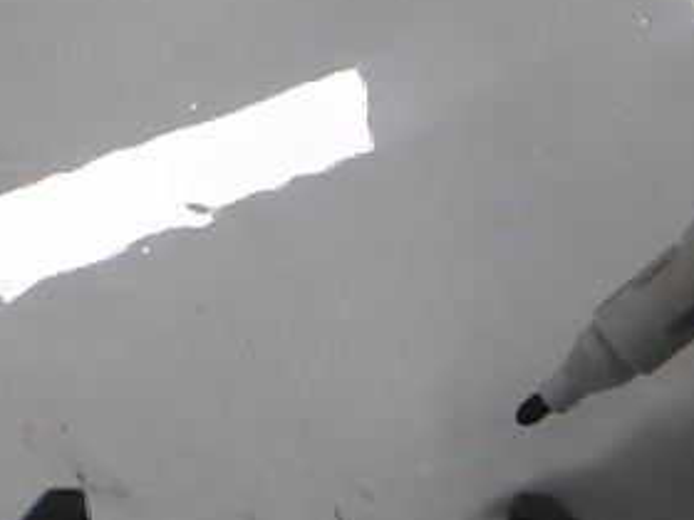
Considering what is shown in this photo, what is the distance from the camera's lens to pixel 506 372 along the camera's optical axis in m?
0.273

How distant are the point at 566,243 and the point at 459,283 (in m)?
0.031

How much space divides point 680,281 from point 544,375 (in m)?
0.058

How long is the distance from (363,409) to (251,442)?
26 millimetres

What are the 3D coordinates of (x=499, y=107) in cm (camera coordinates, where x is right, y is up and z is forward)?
(3.8, 3.8, 30.3)

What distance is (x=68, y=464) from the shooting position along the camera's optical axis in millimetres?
237

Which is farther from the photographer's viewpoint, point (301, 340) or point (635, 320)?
point (301, 340)

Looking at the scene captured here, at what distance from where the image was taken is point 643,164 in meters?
0.308

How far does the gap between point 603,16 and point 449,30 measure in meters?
0.046

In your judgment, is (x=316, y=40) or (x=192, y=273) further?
(x=316, y=40)

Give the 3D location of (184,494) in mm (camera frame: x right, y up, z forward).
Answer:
(-32, -46, 241)

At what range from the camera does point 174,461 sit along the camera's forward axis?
24.3 cm

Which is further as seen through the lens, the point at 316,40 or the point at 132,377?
the point at 316,40

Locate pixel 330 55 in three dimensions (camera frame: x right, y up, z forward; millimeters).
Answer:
(-4, 50, 295)

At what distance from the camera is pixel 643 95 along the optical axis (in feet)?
1.044

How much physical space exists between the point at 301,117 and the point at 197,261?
0.046 metres

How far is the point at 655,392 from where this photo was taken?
0.923 ft

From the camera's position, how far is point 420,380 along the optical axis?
10.47 inches

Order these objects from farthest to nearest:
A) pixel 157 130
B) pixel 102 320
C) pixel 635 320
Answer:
pixel 157 130
pixel 102 320
pixel 635 320

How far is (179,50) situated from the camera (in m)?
0.284

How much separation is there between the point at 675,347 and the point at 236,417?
8.7 cm

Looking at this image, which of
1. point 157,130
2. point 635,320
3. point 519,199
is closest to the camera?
point 635,320

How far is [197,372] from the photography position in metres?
0.252
